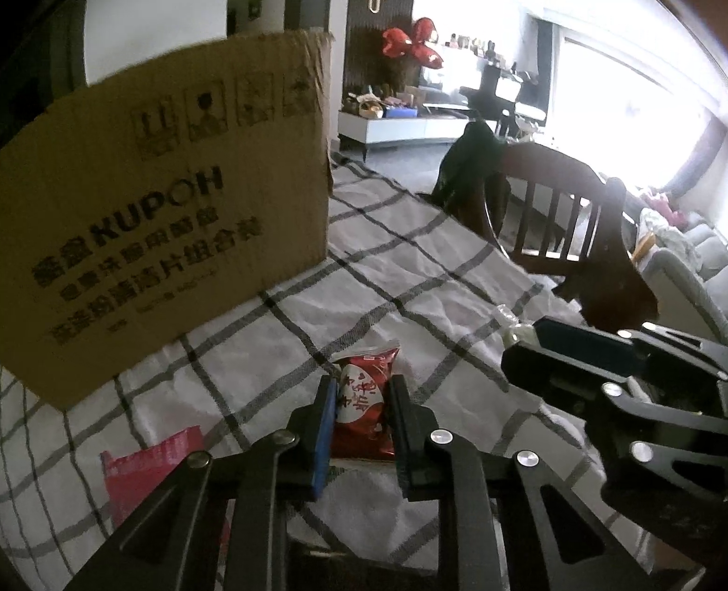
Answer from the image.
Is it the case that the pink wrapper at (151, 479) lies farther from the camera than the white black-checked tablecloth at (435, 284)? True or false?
false
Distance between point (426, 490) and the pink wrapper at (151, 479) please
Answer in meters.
That's roughly 0.113 m.
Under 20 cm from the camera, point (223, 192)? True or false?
true
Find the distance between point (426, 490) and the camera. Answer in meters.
That's 0.062 m.
